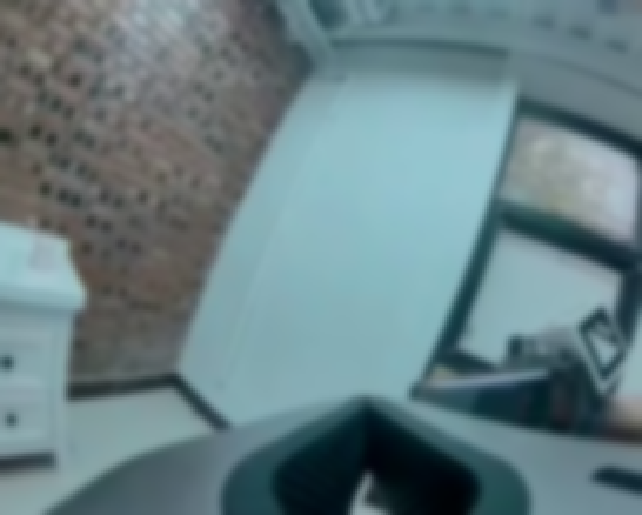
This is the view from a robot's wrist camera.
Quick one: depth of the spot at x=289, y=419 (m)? 0.08 m
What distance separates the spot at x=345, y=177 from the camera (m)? 1.33 m
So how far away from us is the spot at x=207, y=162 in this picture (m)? 1.37 m
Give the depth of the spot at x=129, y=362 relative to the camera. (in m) 1.28 m
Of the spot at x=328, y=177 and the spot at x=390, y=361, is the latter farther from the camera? no
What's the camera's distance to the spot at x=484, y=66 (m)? 1.12 m
